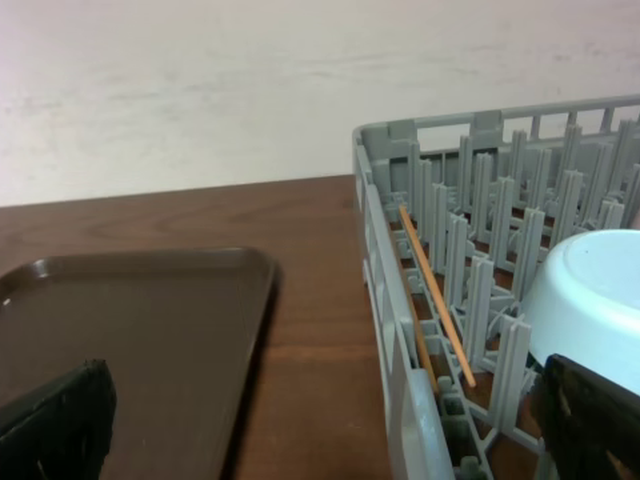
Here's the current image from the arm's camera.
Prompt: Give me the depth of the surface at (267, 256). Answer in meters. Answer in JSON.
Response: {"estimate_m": 0.442}

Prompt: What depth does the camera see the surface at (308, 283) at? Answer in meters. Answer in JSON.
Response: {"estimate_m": 0.412}

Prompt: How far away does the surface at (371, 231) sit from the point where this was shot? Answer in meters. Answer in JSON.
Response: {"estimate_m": 0.320}

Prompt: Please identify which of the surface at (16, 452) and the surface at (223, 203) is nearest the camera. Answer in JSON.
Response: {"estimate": "surface at (16, 452)"}

